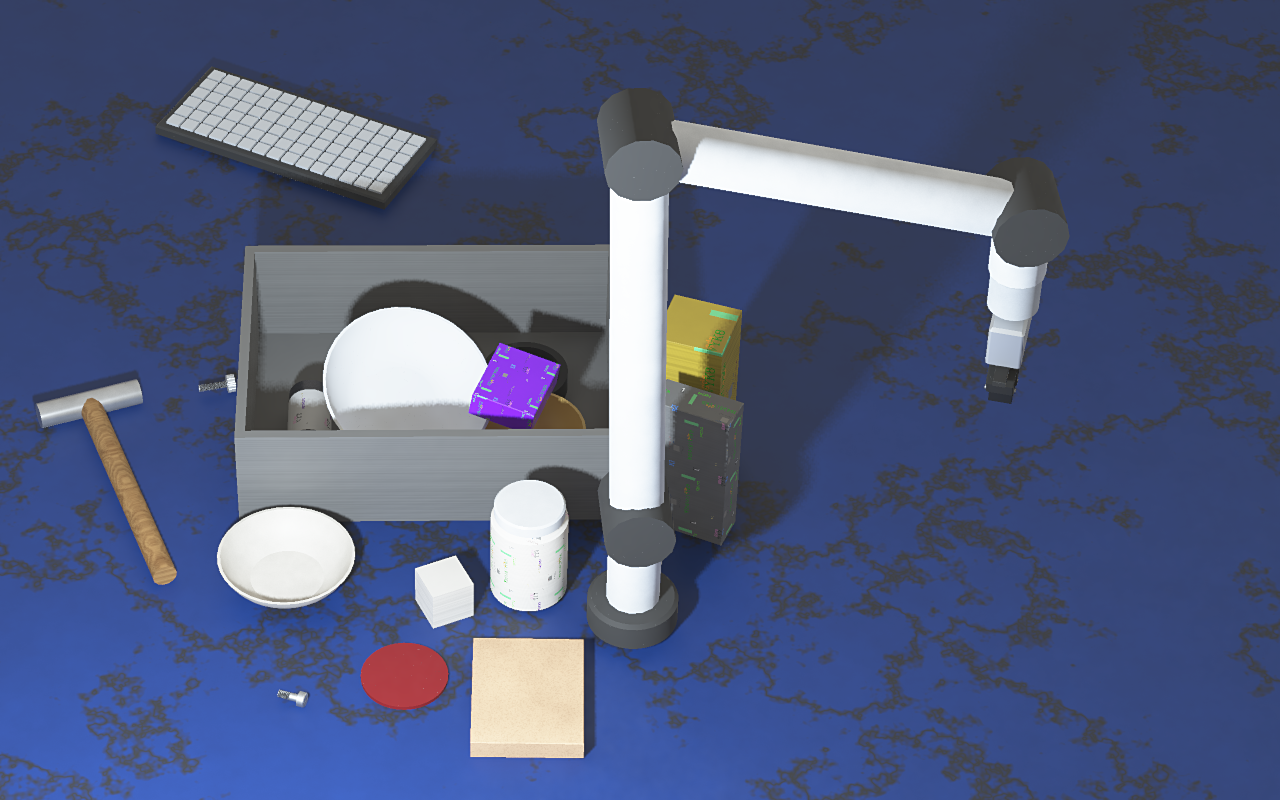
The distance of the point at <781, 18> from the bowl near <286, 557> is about 3.6 feet.
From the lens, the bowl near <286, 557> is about 11.9 feet away.
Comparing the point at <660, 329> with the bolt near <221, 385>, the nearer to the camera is the point at <660, 329>.
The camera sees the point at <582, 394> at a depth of 12.6 feet.
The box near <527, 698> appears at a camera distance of 11.4 feet.
